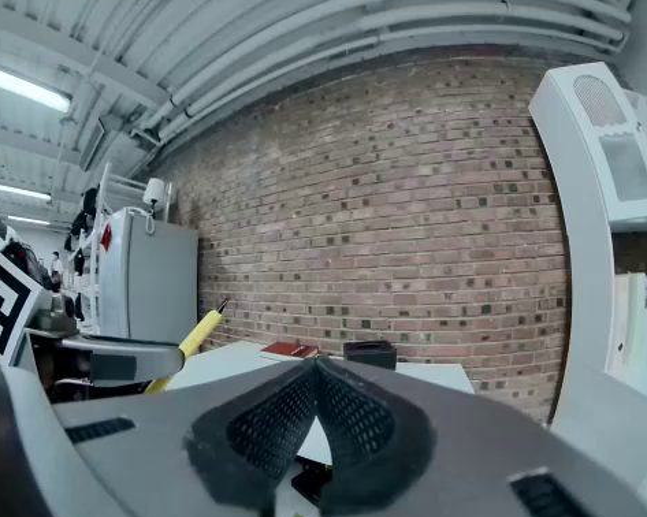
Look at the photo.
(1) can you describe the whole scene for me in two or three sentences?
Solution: this is a wide, curved view of an indoor workspace with a big brick wall and white pipes running along the ceiling. a white table with a few items on it sits in front of the wall, with a fridge-like appliance and cluttered shelves to the left and a white cabinet to the right. the dark tips of a gripper show at the bottom of the view.
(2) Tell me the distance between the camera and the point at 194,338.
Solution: 175 millimeters
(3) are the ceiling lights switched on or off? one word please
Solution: on
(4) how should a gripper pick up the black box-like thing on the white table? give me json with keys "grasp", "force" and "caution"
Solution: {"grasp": "come down from above and pinch two opposite sides", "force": "gentle to moderate", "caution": "keep it level in case something is inside, and avoid bumping the reddish item next to it"}
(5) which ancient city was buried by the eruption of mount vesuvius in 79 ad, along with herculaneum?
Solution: pompeii
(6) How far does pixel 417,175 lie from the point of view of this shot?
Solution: 894 millimeters
